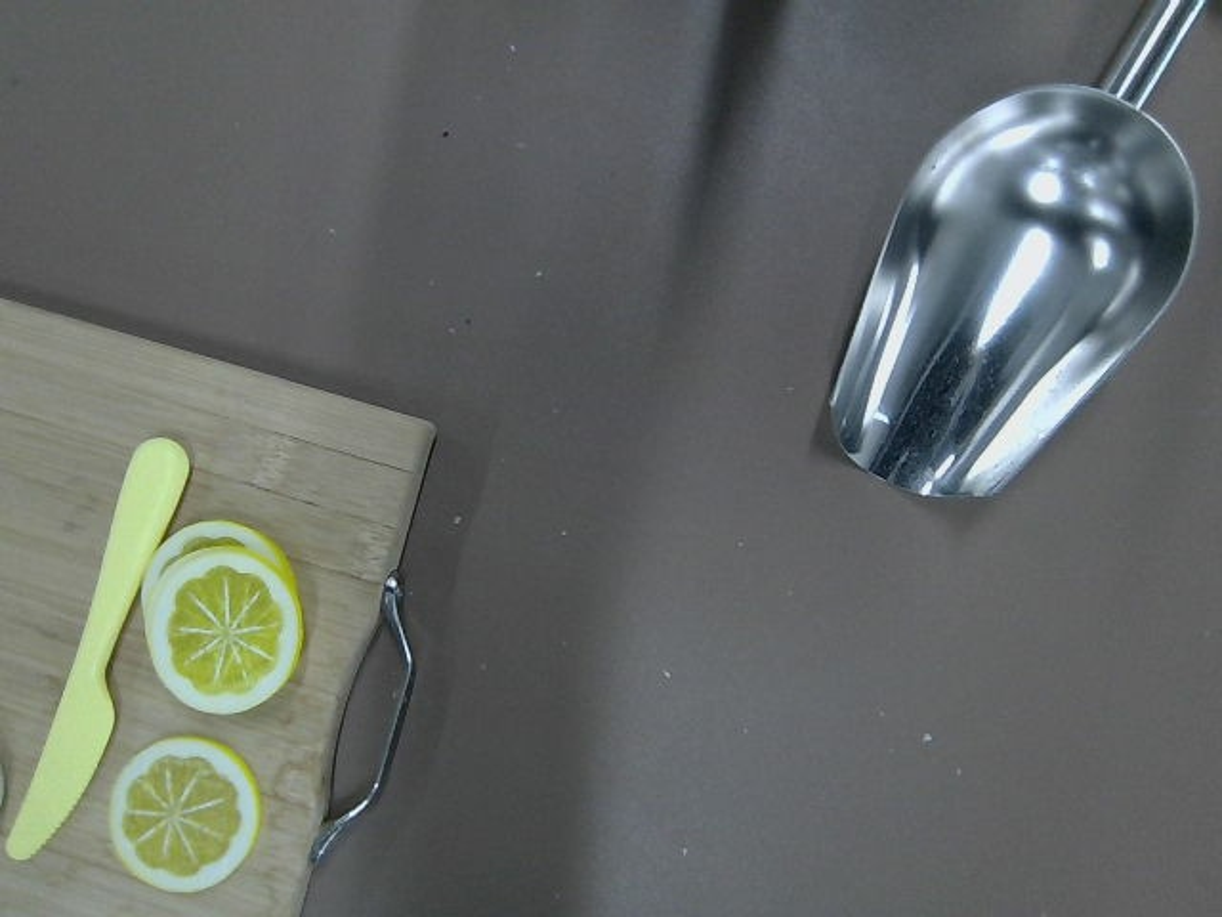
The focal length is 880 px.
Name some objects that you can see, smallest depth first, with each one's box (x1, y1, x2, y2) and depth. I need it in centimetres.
metal scoop: [831, 0, 1205, 497]; 31.0 cm
lemon slice: [145, 546, 304, 714]; 32.4 cm
lemon slice: [141, 520, 296, 608]; 33.3 cm
lemon slice: [109, 737, 262, 892]; 33.5 cm
yellow plastic knife: [6, 437, 189, 860]; 33.5 cm
wooden cutting board: [0, 300, 433, 917]; 33.9 cm

